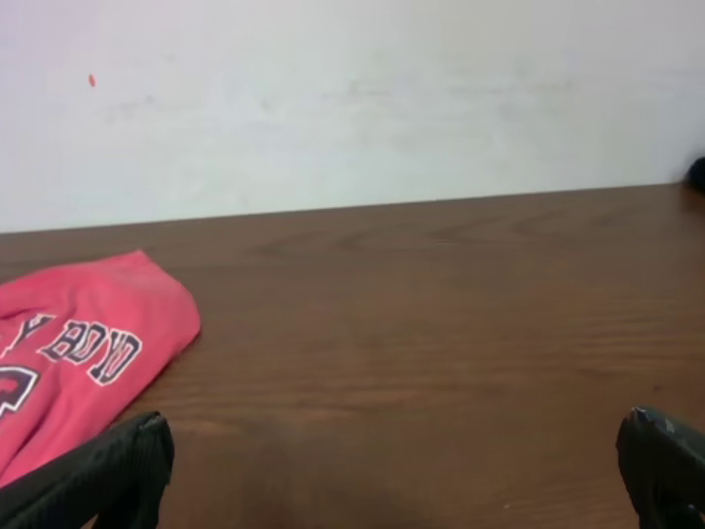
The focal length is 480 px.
- Can you tell how far the spot at column 547, row 473 is from the camera?
- 27.4 cm
- Can you tell me whether the spot at column 693, row 438 or the spot at column 533, row 71 is closer to the camera?
- the spot at column 693, row 438
- For this image, determine the depth of the spot at column 9, row 159.
- 56.9 cm
